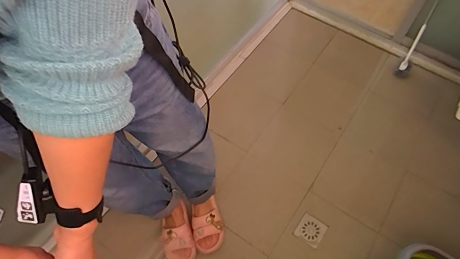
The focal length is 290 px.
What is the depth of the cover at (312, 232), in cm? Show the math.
Edge pixels: (298, 223), (322, 238)
Physical span ~ 10.5 cm
Span in pixels = sqrt((322 - 298)**2 + (238 - 223)**2) = 28 px
Depth = focal length * physical span / span in pixels = 290 * 10.5 / 28 = 108.8 cm
